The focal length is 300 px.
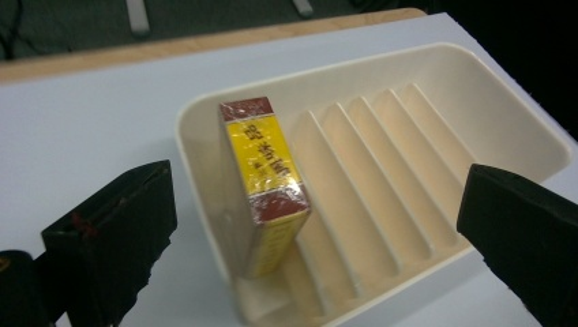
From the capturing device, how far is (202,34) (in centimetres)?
126.1

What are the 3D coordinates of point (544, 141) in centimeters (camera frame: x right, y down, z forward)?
(17.9, -1.6, 20.5)

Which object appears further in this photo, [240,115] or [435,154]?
[435,154]

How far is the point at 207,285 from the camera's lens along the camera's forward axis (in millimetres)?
208

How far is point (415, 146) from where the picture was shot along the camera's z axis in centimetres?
22.7

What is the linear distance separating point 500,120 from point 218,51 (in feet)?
0.906

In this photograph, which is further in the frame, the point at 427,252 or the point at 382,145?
the point at 382,145

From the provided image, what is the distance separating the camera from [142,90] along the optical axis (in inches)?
11.28

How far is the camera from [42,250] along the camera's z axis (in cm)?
20.5

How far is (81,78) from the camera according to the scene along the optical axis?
0.284m

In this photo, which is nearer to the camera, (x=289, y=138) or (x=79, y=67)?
(x=289, y=138)

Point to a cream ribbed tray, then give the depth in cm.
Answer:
[518,101], 21.4 cm

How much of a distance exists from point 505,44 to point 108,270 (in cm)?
141.7

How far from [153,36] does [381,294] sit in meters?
1.362

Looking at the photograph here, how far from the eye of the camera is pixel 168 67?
1.000 feet

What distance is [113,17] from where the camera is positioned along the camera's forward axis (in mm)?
1257

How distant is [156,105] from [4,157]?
0.121m

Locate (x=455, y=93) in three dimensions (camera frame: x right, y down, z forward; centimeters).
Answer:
(14.3, -6.1, 25.3)
